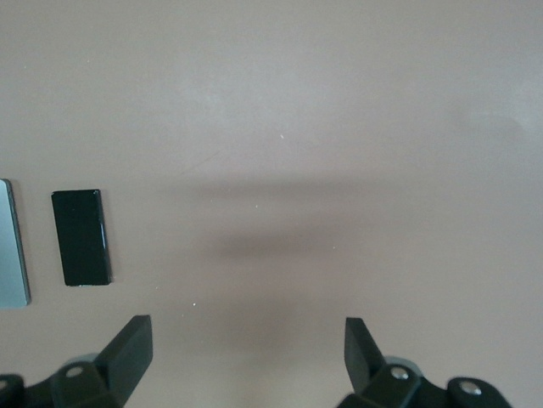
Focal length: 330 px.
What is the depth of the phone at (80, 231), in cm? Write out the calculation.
Physical span ≈ 15.7 cm
Endpoints: (75, 190), (88, 284)
Span in the image = √((88 - 75)² + (284 - 190)²) = 95 px
Distance from the camera = focal length · physical span / span in the image = 330 · 15.7 / 95 = 54.5 cm
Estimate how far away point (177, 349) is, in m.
0.575
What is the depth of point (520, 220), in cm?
56.1
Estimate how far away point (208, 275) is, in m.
0.552
